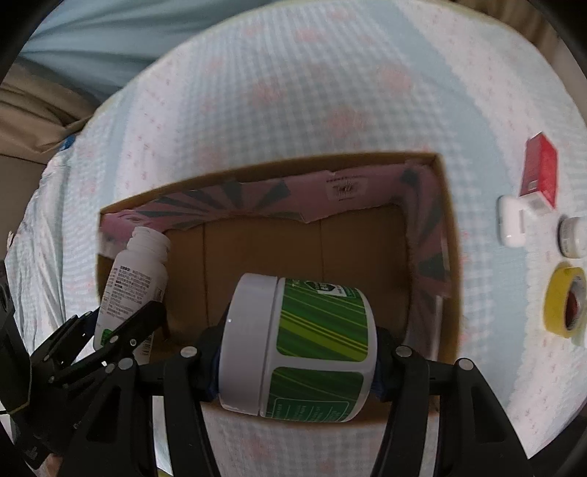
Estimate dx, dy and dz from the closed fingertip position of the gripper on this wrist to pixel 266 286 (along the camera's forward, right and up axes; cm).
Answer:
(-3.6, -1.2, 2.2)

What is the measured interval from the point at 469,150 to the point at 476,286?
0.488 feet

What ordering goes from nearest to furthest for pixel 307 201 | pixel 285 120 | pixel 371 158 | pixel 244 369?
pixel 244 369
pixel 371 158
pixel 307 201
pixel 285 120

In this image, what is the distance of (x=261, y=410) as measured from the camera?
72 millimetres

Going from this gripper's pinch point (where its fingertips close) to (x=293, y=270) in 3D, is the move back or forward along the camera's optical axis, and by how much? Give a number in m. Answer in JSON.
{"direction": "forward", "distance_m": 0.088}

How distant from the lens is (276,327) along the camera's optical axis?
0.257 ft

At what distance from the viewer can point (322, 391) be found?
2.76 inches

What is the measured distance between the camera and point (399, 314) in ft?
0.62

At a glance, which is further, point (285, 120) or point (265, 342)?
point (285, 120)

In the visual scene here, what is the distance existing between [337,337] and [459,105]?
11.86 inches

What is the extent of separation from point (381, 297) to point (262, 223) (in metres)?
0.14

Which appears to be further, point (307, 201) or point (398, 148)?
point (398, 148)

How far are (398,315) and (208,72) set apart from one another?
1.453ft

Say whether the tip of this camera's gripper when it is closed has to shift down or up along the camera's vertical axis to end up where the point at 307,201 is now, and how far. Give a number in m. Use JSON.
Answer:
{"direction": "up", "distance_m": 0.074}

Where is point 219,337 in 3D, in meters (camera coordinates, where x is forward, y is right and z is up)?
(0.086, -0.031, -0.036)

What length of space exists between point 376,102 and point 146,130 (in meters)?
0.37

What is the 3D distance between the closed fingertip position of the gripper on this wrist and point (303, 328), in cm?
5.1

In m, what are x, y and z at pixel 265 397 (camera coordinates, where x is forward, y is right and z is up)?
(0.070, -0.010, -0.053)

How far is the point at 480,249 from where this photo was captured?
173mm

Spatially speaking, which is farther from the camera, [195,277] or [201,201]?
[195,277]

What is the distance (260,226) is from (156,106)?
13.23 inches

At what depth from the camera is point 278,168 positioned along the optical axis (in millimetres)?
131

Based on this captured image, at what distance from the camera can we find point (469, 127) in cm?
17.5

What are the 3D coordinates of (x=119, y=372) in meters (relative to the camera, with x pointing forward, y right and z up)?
(0.055, -0.065, -0.045)

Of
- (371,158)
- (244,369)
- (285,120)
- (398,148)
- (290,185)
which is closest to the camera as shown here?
(244,369)

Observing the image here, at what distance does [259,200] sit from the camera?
0.569ft

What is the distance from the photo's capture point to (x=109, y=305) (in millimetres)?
117
